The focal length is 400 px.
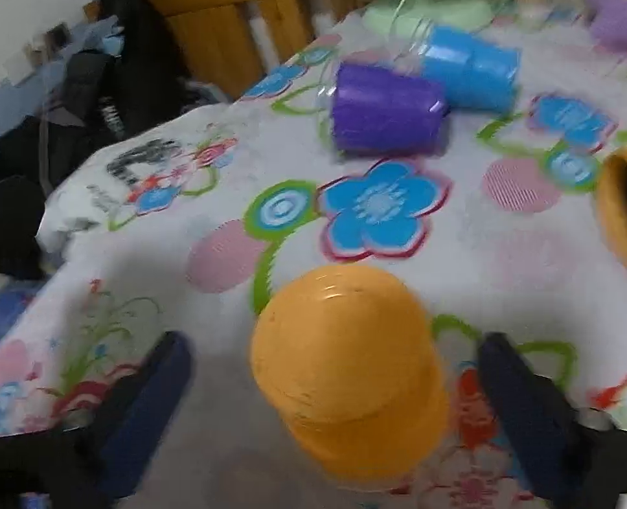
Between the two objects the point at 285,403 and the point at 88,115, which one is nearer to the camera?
the point at 285,403

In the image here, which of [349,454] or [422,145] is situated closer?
[349,454]

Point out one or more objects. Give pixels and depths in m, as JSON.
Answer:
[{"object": "orange cup", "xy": [357, 369], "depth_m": 0.106}]

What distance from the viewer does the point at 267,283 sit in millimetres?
235

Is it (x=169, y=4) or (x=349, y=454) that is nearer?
(x=349, y=454)

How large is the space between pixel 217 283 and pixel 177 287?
30 millimetres

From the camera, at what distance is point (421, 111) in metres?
0.232

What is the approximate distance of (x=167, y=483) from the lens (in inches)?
6.67

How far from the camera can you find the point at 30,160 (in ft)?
2.621

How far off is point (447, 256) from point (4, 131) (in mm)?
1223

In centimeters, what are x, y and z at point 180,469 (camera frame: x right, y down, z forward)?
(-6.8, 11.0, 17.4)

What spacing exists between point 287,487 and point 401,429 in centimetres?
7.8

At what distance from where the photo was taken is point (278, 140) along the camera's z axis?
32.7 cm

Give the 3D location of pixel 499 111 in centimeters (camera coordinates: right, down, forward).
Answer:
(14.0, -10.7, 26.3)

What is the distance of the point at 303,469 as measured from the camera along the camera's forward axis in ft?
0.532

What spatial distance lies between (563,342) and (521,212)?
0.286 feet

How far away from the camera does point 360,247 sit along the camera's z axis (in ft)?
0.764

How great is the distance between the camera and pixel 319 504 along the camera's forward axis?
15.0 centimetres
